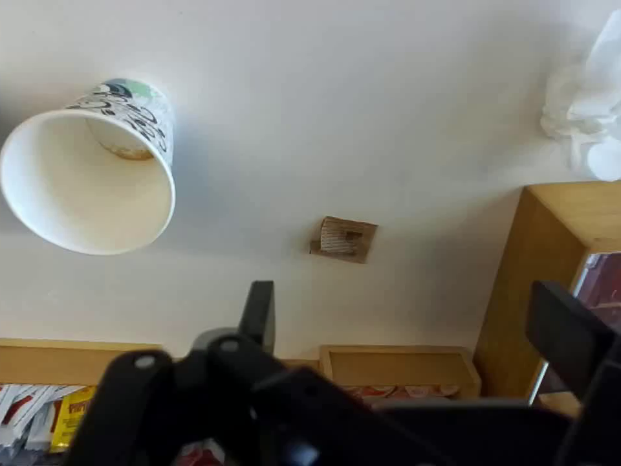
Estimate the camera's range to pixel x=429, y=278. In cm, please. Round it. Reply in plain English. The distance from the camera to pixel x=429, y=278 is 47 centimetres.
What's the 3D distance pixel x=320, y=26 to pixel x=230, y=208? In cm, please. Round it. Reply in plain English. A string stretched from pixel x=320, y=26 to pixel x=230, y=208 would measure 16 centimetres.
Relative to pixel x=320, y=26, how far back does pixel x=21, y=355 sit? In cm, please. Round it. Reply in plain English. Along the depth axis, pixel x=21, y=355 lies beyond pixel x=320, y=26 by 13 centimetres.
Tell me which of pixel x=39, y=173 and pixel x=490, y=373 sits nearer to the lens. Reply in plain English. Comparing pixel x=39, y=173 with pixel x=490, y=373, the nearer to the camera is pixel x=39, y=173.
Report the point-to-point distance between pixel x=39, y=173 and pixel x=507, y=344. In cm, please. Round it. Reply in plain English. A string stretched from pixel x=39, y=173 to pixel x=507, y=344 would measure 42 centimetres.
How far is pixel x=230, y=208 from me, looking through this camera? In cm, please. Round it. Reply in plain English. Pixel x=230, y=208 sits 41 centimetres from the camera.
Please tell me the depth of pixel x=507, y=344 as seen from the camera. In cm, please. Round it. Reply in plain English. The depth at pixel x=507, y=344 is 46 centimetres.
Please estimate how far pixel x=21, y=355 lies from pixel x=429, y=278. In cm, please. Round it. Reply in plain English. distance from pixel x=21, y=355 to pixel x=429, y=278 is roughly 41 centimetres
